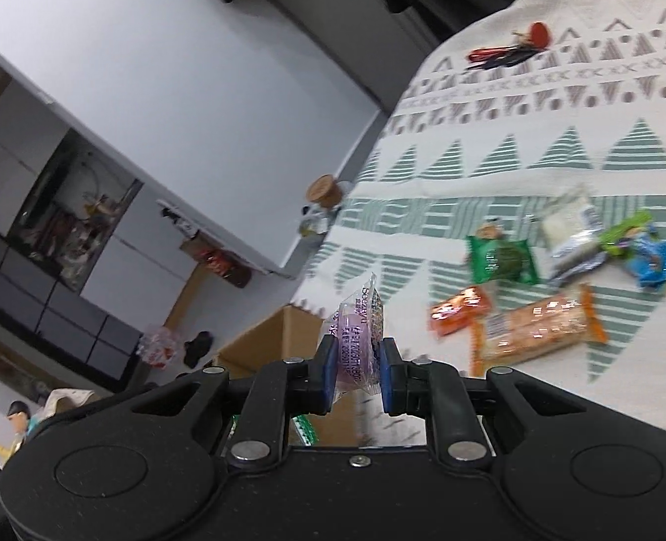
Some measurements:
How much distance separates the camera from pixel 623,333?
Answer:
roughly 18.8 cm
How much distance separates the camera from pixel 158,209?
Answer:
roughly 228.7 cm
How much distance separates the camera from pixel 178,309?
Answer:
roughly 242.9 cm
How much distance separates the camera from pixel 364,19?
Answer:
roughly 119.0 cm
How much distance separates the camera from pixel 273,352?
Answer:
roughly 41.2 cm
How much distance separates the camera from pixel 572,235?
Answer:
roughly 23.2 cm
